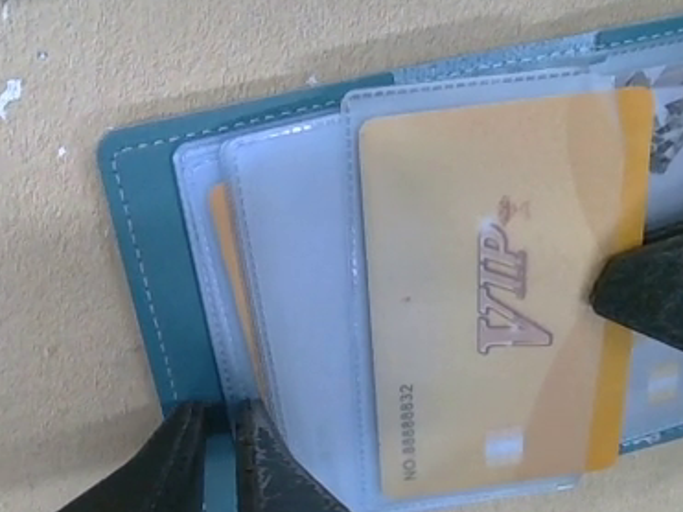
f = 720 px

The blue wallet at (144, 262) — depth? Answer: The camera is 5.3 in from the blue wallet at (144, 262).
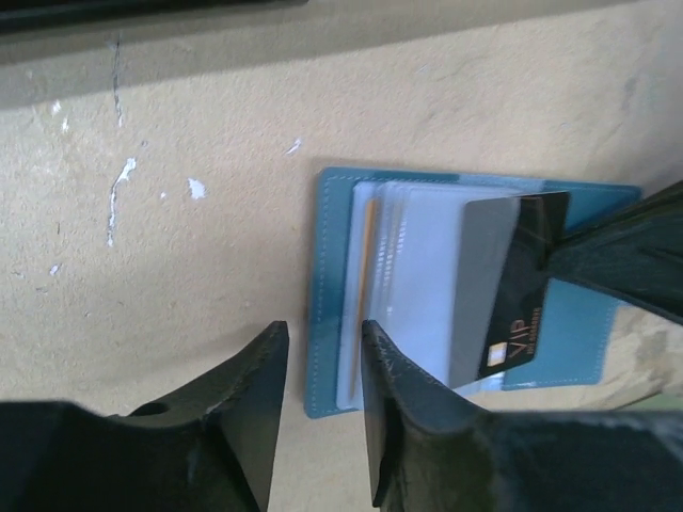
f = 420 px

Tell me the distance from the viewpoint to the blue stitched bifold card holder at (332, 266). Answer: It's 6.2 in away.
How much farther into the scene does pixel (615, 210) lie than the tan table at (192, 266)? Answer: 1.7 in more distance.
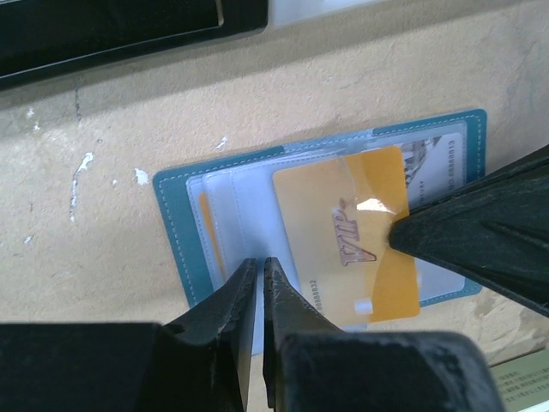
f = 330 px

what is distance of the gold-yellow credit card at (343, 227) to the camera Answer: About 5.9 in.
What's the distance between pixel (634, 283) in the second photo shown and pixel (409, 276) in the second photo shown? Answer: ~3.6 in
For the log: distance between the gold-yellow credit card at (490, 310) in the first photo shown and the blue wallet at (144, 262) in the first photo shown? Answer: Roughly 2.7 in in a straight line.
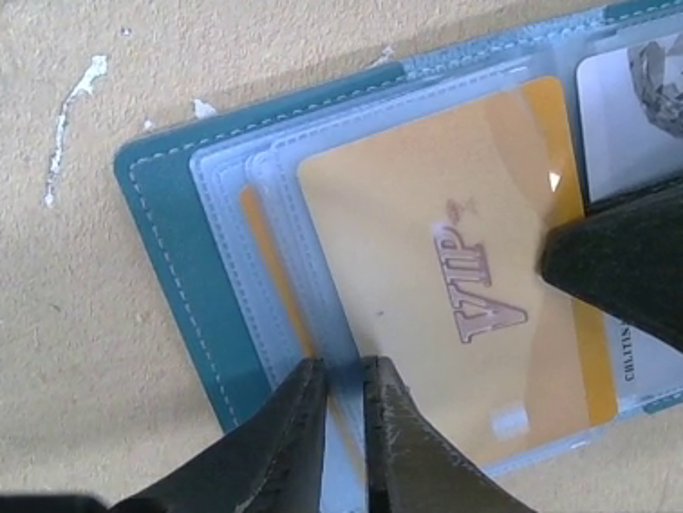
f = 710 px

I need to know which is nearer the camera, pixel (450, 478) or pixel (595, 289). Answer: It looks like pixel (450, 478) is nearer.
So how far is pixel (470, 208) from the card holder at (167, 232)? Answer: Around 2.4 in.
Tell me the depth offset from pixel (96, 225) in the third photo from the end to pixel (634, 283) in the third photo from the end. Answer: The gap is 1.2 in.
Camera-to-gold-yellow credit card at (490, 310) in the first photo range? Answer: The camera is 5.8 in from the gold-yellow credit card at (490, 310) in the first photo.
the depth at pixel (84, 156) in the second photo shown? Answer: Approximately 5.1 in.
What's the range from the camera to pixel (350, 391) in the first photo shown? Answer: 5.9 in, roughly.
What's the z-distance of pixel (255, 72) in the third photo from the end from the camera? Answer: It's roughly 5.3 in from the lens.
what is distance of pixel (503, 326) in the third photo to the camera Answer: Somewhere near 8.7 in.
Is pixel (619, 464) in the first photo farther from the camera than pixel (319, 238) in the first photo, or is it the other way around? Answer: Pixel (619, 464) in the first photo, I'd say.
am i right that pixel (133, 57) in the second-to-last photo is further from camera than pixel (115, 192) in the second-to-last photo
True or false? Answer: False.
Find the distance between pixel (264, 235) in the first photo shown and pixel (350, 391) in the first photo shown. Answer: Straight line: 1.5 in.
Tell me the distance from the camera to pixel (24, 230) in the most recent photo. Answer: 5.4 in from the camera.
